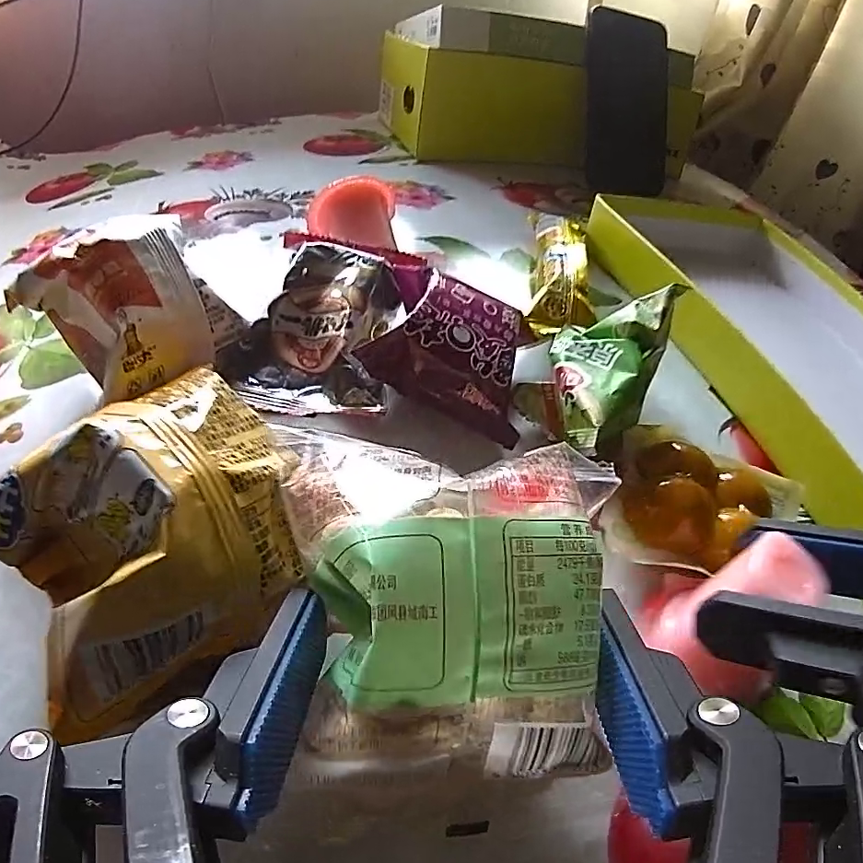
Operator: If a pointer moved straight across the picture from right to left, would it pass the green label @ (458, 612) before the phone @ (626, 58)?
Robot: no
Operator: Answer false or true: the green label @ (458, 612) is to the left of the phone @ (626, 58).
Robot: true
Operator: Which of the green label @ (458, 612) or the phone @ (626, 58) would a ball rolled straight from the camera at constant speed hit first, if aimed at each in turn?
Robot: the green label
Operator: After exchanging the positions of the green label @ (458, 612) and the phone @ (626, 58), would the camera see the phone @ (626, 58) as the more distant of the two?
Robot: no
